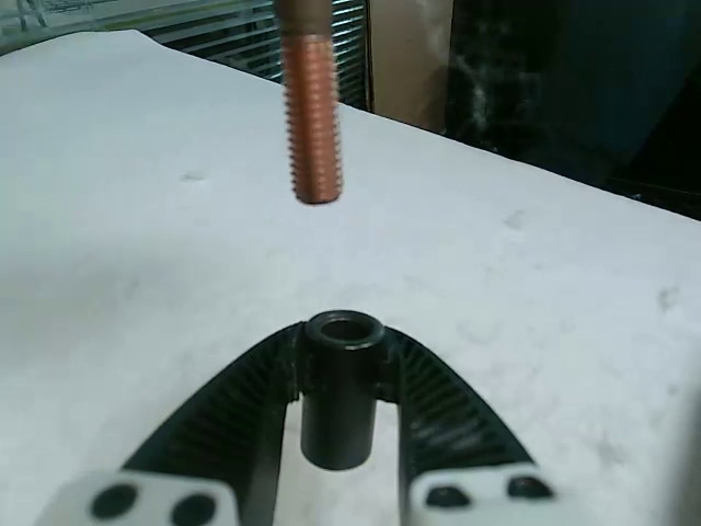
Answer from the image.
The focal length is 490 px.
- So how far away from us is the black sleeve at 338,384 in this picture in millimeters? Reply in plain English.
- In this image, the depth of the black sleeve at 338,384 is roughly 124 mm.
- How much farther than the spot at 53,436 is the spot at 18,242 from the camera in millimeters? Reply in plain English.
- How much farther the spot at 18,242 is than the spot at 53,436 from the camera: 95 mm.
- What's nearer the camera in this picture, the spot at 385,267 or the spot at 161,134? Reply in plain English.
- Between the spot at 161,134 and the spot at 385,267, the nearer to the camera turns out to be the spot at 385,267.
- Determine the distance from the spot at 386,193 to the black sleeve at 338,384. Answer in millimeters. Reply in plain English.
- The spot at 386,193 and the black sleeve at 338,384 sit about 265 mm from each other.
- distance camera the spot at 324,128
Answer in millimeters. Reply in plain English.
- The estimated depth of the spot at 324,128 from the camera is 77 mm.
- How far into the scene is the spot at 386,193, counting from the camera in millimeters? Reply in plain English.
- The distance between the lens and the spot at 386,193 is 375 mm.
- What distance separates the spot at 308,240 from the camera in millimeters? Reply in plain English.
- The z-distance from the camera to the spot at 308,240 is 325 mm.
